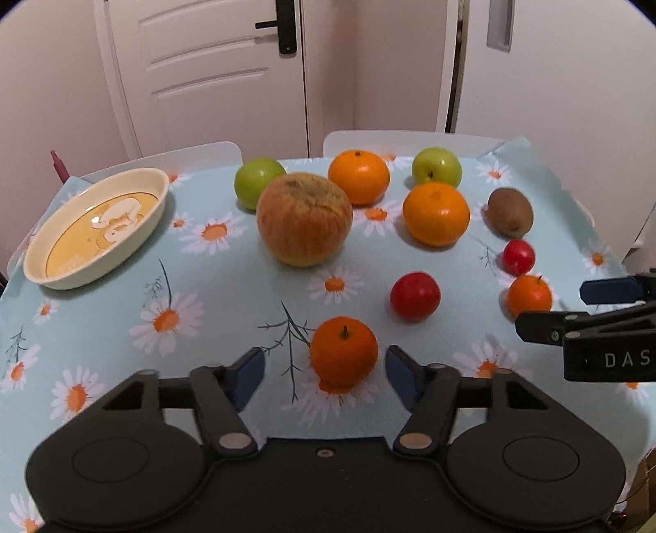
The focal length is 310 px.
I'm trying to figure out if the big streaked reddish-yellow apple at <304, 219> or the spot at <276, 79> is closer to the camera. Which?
big streaked reddish-yellow apple at <304, 219>
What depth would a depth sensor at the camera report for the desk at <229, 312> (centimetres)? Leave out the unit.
20.9
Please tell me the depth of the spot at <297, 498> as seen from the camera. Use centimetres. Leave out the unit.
4.5
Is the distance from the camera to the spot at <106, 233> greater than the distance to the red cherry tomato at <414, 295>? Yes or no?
Yes.
